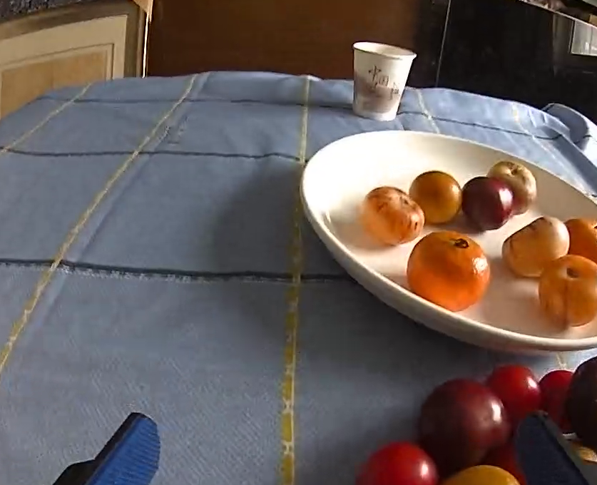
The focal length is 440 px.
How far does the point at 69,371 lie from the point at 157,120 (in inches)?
13.26

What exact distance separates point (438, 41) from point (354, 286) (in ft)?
3.906

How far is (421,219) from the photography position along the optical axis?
0.266 metres

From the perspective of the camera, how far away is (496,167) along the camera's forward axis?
32.3 centimetres

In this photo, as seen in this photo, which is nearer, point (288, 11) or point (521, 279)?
point (521, 279)

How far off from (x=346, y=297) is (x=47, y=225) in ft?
0.731

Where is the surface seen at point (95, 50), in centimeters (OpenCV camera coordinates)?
(-60.3, -57.7, 111.2)

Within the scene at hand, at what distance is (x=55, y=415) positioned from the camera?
0.170 metres

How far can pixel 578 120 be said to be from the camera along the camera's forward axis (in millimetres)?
583

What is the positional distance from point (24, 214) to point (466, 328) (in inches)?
12.59

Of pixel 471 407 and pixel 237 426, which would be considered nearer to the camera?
pixel 471 407

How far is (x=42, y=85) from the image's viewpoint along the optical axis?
112.6cm

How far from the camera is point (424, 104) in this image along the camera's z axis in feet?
1.834

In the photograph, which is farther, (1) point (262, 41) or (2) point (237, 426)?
(1) point (262, 41)

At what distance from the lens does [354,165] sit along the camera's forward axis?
335 mm

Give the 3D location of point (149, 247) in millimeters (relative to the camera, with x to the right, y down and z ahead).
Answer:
(-96, 2, 273)

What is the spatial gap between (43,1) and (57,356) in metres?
1.480

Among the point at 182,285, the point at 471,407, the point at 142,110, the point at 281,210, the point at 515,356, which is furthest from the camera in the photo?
the point at 142,110

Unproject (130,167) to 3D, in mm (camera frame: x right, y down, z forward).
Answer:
(-148, -69, 364)

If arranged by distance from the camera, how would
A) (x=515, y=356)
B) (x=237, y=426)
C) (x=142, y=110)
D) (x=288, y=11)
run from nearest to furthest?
(x=237, y=426) → (x=515, y=356) → (x=142, y=110) → (x=288, y=11)

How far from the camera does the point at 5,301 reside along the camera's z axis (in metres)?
0.225

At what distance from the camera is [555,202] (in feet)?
1.103

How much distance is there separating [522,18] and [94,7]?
126.5 cm
